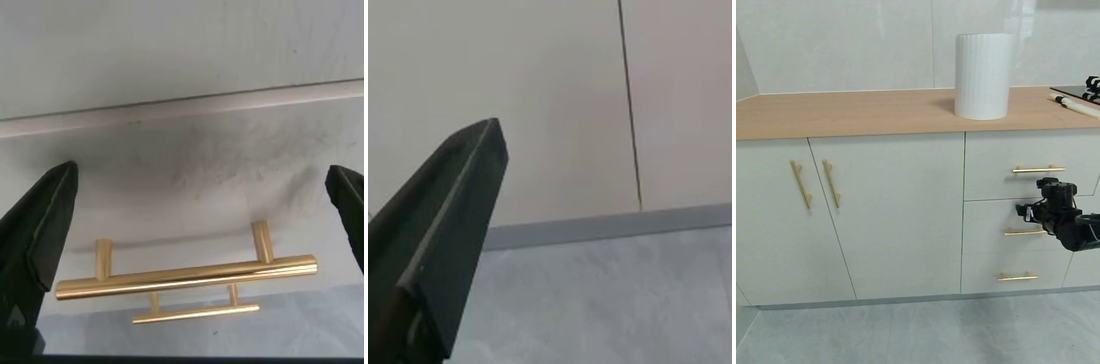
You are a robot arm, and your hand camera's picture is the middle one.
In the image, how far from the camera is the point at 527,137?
0.765 metres

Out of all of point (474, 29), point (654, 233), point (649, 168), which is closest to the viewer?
point (474, 29)

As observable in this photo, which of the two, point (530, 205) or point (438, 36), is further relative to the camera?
point (530, 205)

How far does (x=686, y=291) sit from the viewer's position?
2.932 ft

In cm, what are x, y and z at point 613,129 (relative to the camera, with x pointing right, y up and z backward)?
(8.6, 7.1, -74.8)

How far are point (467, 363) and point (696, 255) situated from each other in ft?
1.305

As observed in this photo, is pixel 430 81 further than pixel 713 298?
No

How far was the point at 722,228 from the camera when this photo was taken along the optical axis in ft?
3.150

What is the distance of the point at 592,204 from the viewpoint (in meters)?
0.856

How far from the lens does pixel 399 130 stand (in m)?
0.765

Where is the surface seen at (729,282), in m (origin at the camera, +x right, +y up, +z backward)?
(0.295, -0.168, -0.888)

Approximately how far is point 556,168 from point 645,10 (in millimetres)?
270

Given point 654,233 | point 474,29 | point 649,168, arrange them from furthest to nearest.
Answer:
point 654,233, point 649,168, point 474,29

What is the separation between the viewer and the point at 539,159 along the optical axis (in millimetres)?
793

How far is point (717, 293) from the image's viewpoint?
87.8cm

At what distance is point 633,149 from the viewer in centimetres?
77.6

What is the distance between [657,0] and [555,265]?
1.719 feet

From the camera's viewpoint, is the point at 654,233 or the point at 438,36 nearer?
the point at 438,36

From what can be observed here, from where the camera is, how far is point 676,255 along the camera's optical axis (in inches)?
37.17

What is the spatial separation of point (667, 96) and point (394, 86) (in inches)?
13.10

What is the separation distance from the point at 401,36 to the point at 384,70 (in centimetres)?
5.5

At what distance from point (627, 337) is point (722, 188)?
273mm

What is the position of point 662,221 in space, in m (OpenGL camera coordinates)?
(0.200, -0.070, -0.974)
